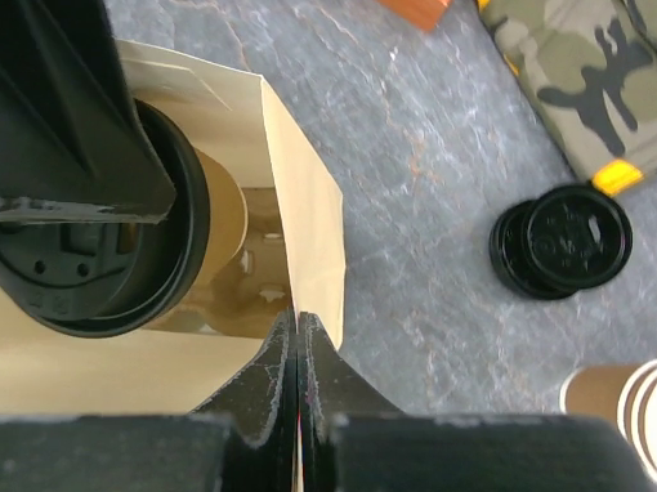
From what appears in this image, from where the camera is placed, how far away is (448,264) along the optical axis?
45.4 cm

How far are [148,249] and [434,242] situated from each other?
0.33 metres

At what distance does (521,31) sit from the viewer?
1.543 ft

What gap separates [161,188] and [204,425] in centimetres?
12.8

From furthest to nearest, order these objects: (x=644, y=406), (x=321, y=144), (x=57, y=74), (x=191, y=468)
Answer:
(x=321, y=144) → (x=644, y=406) → (x=57, y=74) → (x=191, y=468)

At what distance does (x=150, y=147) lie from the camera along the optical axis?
14.5cm

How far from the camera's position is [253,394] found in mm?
88

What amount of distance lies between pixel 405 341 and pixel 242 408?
14.56 inches

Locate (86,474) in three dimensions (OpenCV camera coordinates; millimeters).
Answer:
(-16, 15, 31)

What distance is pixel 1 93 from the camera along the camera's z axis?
0.10m

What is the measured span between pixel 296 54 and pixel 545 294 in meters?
0.30

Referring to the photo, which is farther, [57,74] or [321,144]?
[321,144]

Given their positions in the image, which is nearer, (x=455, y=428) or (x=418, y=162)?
(x=455, y=428)

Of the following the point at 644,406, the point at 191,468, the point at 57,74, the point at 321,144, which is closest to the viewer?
the point at 191,468

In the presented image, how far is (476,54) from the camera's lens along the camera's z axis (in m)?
0.49

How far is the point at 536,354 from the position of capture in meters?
0.45

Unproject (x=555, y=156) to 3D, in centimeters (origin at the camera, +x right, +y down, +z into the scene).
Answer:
(21.5, -8.5, 48.6)

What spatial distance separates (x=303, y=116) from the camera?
1.494 feet

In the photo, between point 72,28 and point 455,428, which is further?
point 72,28

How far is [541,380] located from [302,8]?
0.40m

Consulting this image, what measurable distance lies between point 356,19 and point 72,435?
501 millimetres

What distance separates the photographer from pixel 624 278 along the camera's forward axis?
478mm

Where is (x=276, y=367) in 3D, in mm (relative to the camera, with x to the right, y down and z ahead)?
(-11, 25, 102)
